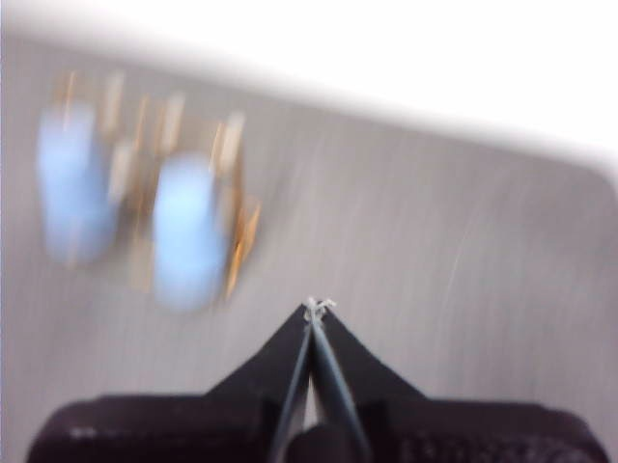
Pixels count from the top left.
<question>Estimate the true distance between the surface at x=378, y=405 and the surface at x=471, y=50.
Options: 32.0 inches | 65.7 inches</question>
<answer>32.0 inches</answer>
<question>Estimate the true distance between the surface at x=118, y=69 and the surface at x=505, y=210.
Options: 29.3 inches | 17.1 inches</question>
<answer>29.3 inches</answer>
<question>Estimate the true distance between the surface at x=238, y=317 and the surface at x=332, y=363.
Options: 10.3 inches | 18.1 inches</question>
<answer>18.1 inches</answer>
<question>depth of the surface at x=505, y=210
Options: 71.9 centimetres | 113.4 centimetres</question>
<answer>71.9 centimetres</answer>
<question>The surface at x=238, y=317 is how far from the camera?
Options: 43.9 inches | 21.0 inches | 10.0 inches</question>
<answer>21.0 inches</answer>
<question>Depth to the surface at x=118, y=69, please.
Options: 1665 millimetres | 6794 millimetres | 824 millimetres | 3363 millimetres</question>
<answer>824 millimetres</answer>
